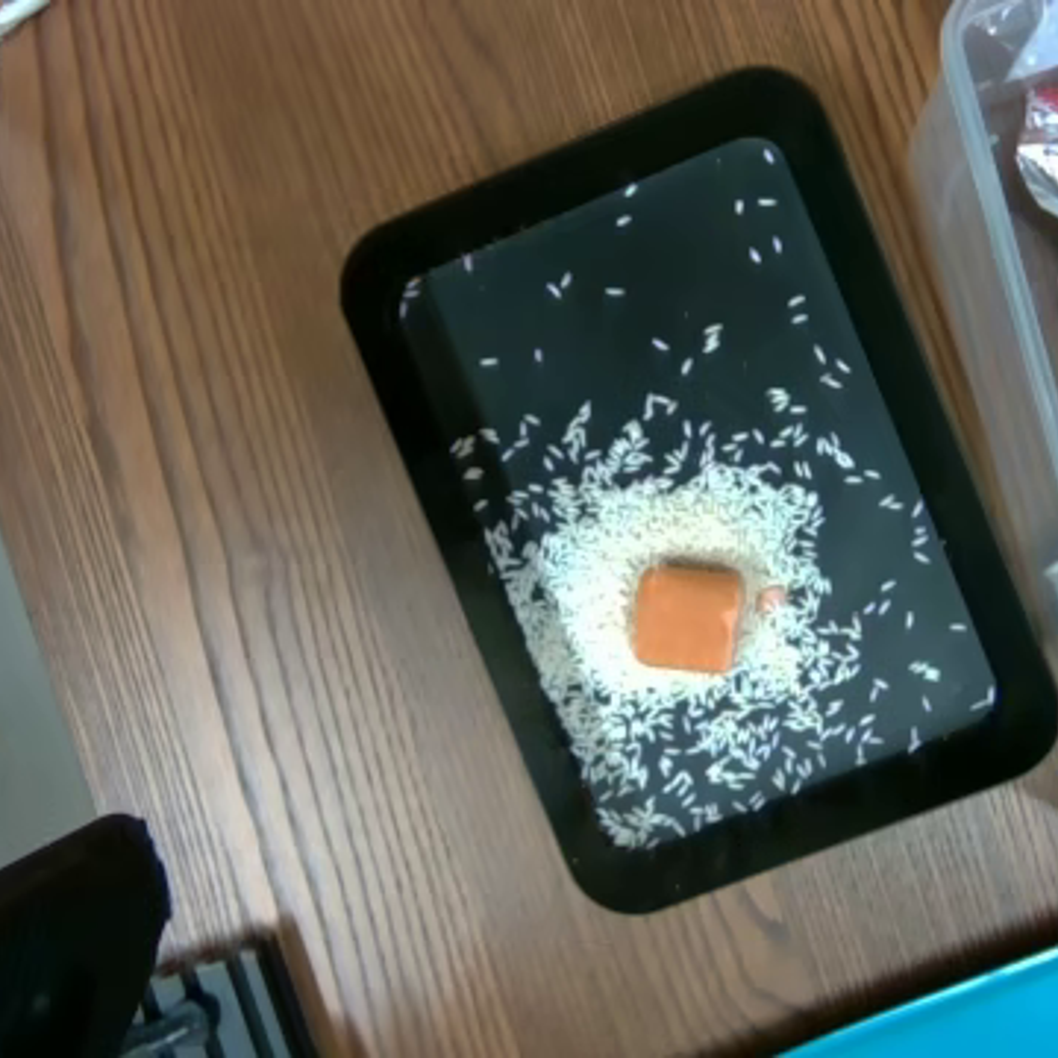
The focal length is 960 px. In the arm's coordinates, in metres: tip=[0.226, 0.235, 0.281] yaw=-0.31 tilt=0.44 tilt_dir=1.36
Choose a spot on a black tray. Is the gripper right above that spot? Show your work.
Black tray: at (442, 386)
Going straight down, the gripper lands at: (645, 610)
Offset right in the picture ~ -0.083 m
Offset up in the picture ~ 0.087 m
Picture right, in the arm's axes = (cos(yaw), sin(yaw)) = (cos(-0.31), sin(-0.31)) = (0.952, -0.305)
Picture up, in the arm's axes = (-sin(yaw), cos(yaw)) = (0.305, 0.952)
Move = offset right * picture right + offset up * picture up = -0.083 * (0.952, -0.305) + 0.087 * (0.305, 0.952) = (-0.052, 0.108) m
Goal = tip + move = (0.226, 0.235) + (-0.052, 0.108) = (0.174, 0.343) m
Length of the move = sqrt((-0.052)**2 + 0.108**2) = 0.120 m
Lined up (within 0.02 m)? 0.120 >= 0.02, so no
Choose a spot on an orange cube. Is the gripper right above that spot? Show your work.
Orange cube: at (689, 603)
Going straight down, the gripper lands at: (645, 610)
Offset right in the picture ~ 0.016 m
Offset up in the picture ~ 0.003 m
Picture right, in the arm's axes = (cos(yaw), sin(yaw)) = (cos(-0.31), sin(-0.31)) = (0.952, -0.305)
Picture up, in the arm's axes = (-sin(yaw), cos(yaw)) = (0.305, 0.952)
Move = offset right * picture right + offset up * picture up = 0.016 * (0.952, -0.305) + 0.003 * (0.305, 0.952) = (0.016, -0.002) m
Goal = tip + move = (0.226, 0.235) + (0.016, -0.002) = (0.242, 0.233) m
Length of the move = sqrt(0.016**2 + (-0.002)**2) = 0.016 m
Lined up (within 0.02 m)? 0.016 < 0.02, so yes
